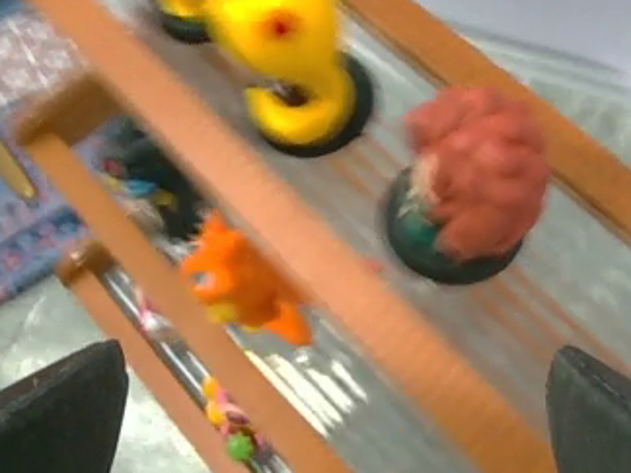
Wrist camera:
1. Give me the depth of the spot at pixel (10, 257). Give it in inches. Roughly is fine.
Approx. 24 in.
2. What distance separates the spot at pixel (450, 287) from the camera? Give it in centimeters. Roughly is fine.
Approx. 24 cm.
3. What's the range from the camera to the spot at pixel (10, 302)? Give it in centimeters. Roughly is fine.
Approx. 59 cm.
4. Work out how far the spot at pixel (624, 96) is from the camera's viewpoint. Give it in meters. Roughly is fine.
Approx. 0.60 m.
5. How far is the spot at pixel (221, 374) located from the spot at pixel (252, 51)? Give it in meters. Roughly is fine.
Approx. 0.20 m.
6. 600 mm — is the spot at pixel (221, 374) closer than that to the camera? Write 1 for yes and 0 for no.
1
